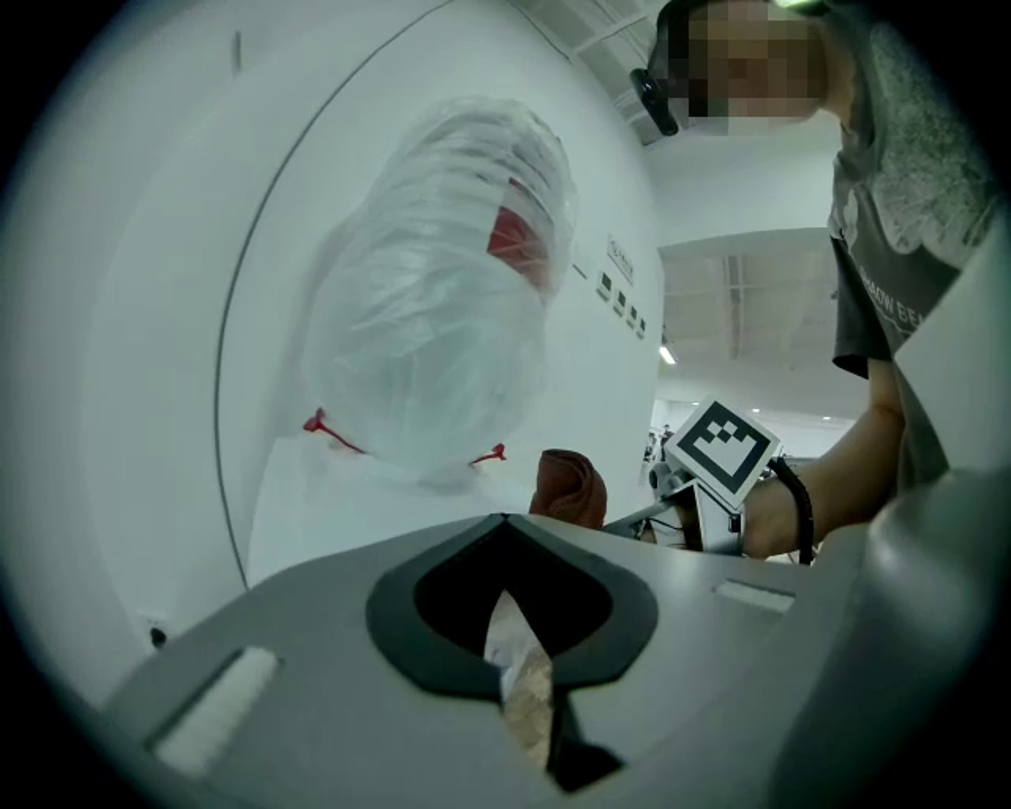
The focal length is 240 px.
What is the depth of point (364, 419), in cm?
17.5
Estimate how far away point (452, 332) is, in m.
0.170
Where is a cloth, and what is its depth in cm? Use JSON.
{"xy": [585, 501], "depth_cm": 16.6}
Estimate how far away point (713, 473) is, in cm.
12.5
